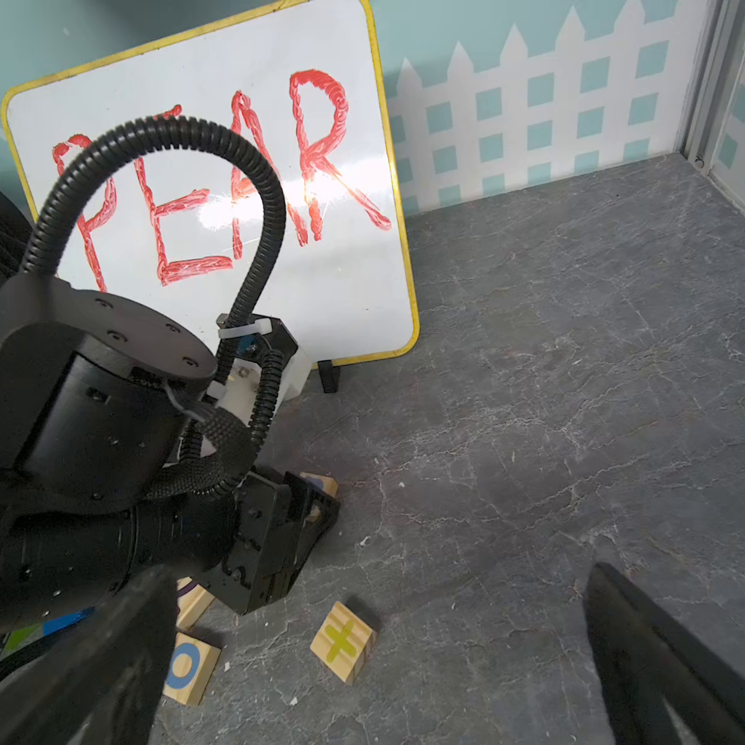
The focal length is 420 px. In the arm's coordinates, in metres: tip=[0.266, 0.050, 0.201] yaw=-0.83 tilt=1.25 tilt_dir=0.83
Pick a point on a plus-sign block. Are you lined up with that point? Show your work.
Plus-sign block: pixel (343, 642)
Going straight down, the gripper lands at: (472, 718)
Gap right in the image: about -0.072 m
Gap up in the image: about 0.033 m
Image right, in the arm's axes = (cos(yaw), sin(yaw)) = (cos(-0.83), sin(-0.83)) = (0.675, -0.738)
Image up, in the arm's axes = (-sin(yaw), cos(yaw)) = (0.738, 0.675)
Move = gap right * image right + gap up * image up = -0.072 * (0.675, -0.738) + 0.033 * (0.738, 0.675) = (-0.024, 0.075) m
New position = tip + move = (0.266, 0.050) + (-0.024, 0.075) = (0.242, 0.125) m
Distance to move = sqrt((-0.024)^2 + 0.075^2) = 0.079 m
Lined up (within 0.02 m)? 0.079 >= 0.02, so no
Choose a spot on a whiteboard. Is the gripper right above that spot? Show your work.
Whiteboard: pixel (231, 71)
Going straight down, the gripper lands at: (472, 718)
Gap right in the image: about -0.123 m
Gap up in the image: about 0.375 m
Image right, in the arm's axes = (cos(yaw), sin(yaw)) = (cos(-0.83), sin(-0.83)) = (0.675, -0.738)
Image up, in the arm's axes = (-sin(yaw), cos(yaw)) = (0.738, 0.675)
Move = gap right * image right + gap up * image up = -0.123 * (0.675, -0.738) + 0.375 * (0.738, 0.675) = (0.194, 0.344) m
New position = tip + move = (0.266, 0.050) + (0.194, 0.344) = (0.460, 0.394) m
Distance to move = sqrt(0.194^2 + 0.344^2) = 0.395 m
Lined up (within 0.02 m)? 0.395 >= 0.02, so no
